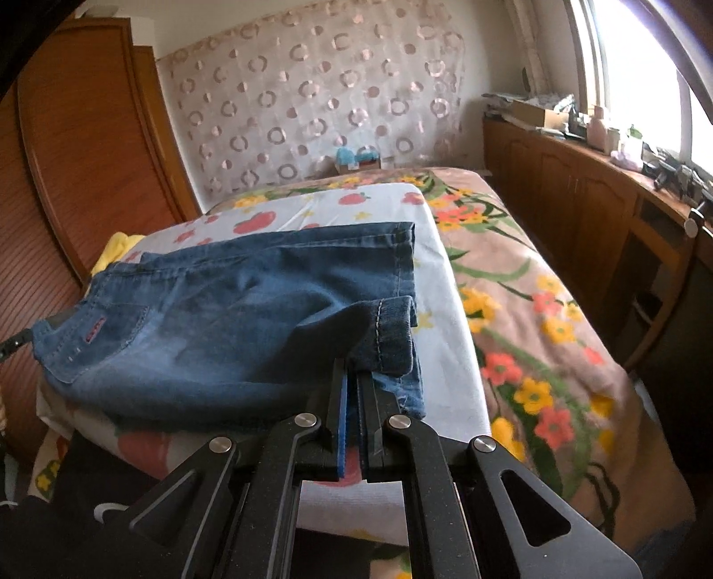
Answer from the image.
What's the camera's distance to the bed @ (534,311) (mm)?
approx. 488 millimeters

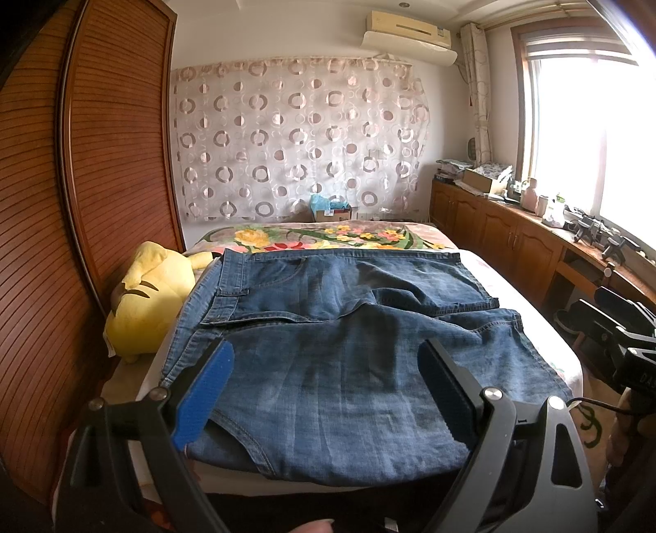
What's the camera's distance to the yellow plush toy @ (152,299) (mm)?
approx. 513 millimeters

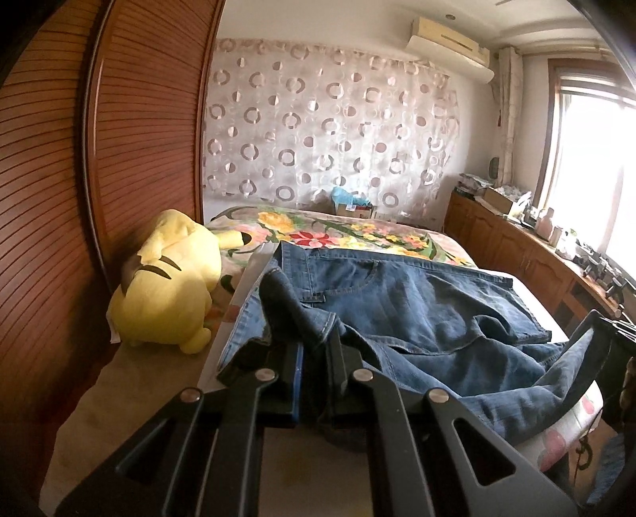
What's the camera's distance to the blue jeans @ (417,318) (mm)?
approx. 309 millimeters

